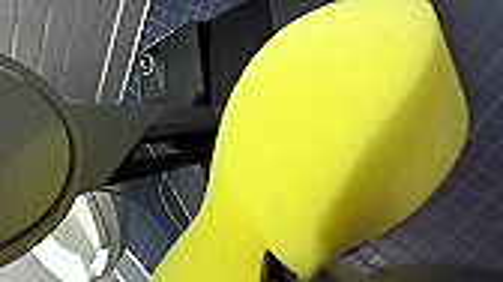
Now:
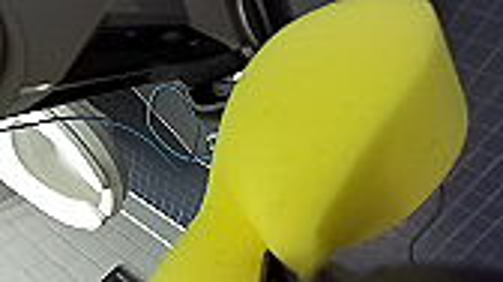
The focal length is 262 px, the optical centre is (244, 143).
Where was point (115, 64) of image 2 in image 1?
[145, 168]
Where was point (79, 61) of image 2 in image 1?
[116, 168]
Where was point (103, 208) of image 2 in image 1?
[95, 267]
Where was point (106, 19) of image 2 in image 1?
[147, 131]
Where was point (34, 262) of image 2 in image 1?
out of view
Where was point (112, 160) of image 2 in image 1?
[117, 219]
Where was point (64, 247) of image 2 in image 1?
out of view
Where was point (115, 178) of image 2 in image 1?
[115, 238]
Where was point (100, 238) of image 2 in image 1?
out of view
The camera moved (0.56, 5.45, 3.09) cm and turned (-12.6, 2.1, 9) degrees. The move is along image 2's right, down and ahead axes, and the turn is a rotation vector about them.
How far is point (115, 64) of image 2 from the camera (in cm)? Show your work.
In image 1: (145, 168)
Lens distortion: small
Without the rotation = (145, 168) rotated by (12.6, -2.1, -9) degrees = (135, 127)
Parallax in y = 127 - 64 = 63 px
Pixels from centre = 127 - 143 = -16 px
Depth = (focal length * move down - pixels from centre * move ahead) / parallax = (262 * 5.45 - (-16) * 3.09) / 63 = (1427.9 - (-49.44)) / 63 = 1477.34 / 63 = 23.4 cm
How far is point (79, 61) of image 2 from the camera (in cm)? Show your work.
In image 1: (116, 168)
Lens distortion: small
Without the rotation = (116, 168) rotated by (12.6, -2.1, -9) degrees = (106, 131)
Parallax in y = 131 - 61 = 70 px
Pixels from centre = 131 - 143 = -12 px
Depth = (focal length * move down - pixels from centre * move ahead) / parallax = (262 * 5.45 - (-12) * 3.09) / 70 = (1427.9 - (-37.08)) / 70 = 1464.98 / 70 = 20.9 cm
